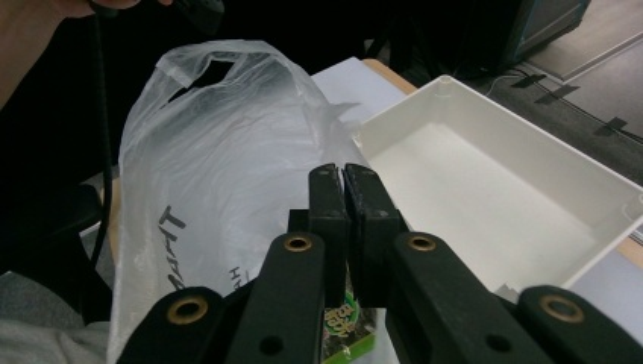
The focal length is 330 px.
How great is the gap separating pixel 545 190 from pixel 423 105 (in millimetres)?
204

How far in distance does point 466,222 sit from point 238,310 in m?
0.427

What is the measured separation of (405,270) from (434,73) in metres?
1.763

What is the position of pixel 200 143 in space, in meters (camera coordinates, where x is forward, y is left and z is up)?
(0.293, 0.107, 0.034)

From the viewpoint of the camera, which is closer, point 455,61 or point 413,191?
point 413,191

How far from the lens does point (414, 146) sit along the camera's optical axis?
1.732 feet

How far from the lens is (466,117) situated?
50.0 cm

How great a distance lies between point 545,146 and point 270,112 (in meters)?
0.351

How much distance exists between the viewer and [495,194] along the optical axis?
1.493 ft

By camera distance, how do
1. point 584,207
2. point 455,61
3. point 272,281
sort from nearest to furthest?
point 272,281
point 584,207
point 455,61

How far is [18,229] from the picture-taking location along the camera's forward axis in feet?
1.567

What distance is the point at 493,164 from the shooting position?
0.486 meters

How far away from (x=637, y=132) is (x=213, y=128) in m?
1.731

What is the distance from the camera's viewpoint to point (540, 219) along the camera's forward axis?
42.4cm

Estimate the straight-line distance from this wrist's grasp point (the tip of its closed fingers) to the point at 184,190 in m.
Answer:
0.211

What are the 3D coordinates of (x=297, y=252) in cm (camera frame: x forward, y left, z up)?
(6.9, 0.5, -1.5)

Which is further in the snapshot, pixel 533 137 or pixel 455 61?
pixel 455 61

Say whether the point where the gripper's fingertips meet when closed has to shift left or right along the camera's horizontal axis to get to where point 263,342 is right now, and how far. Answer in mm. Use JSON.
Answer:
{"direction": "left", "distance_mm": 17}

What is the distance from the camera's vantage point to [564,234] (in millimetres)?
406

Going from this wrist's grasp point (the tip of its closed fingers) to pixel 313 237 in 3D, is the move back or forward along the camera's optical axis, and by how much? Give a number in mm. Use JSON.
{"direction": "back", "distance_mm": 38}

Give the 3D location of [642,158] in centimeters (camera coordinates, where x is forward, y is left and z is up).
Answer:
(125.6, -123.0, 8.8)

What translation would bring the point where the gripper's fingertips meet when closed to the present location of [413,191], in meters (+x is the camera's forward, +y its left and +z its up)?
(0.364, -0.124, -0.008)

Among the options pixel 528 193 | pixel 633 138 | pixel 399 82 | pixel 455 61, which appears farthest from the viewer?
pixel 455 61

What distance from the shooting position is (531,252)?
399mm

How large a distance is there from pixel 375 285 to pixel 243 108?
0.246 meters

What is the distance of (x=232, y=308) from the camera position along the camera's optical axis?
61mm

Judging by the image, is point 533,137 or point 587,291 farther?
point 533,137
